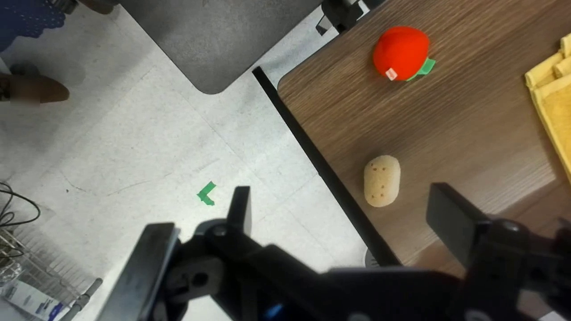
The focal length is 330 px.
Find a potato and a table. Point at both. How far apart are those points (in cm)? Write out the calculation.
Potato: at (382, 180), depth ≈ 35.3 cm
Table: at (473, 120), depth ≈ 37.3 cm
Difference in the image plane ≈ 12.8 cm
Depth difference = 37.3 - 35.3 = 2.0 cm
Straight-line distance = √(difference in the image plane² + depth difference²) = √(12.8² + 2.0²) = 13.0 cm
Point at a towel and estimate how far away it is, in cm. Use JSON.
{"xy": [558, 100], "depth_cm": 36.0}
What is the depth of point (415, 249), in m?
0.410
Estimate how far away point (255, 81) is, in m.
1.047
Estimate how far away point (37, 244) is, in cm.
115.8
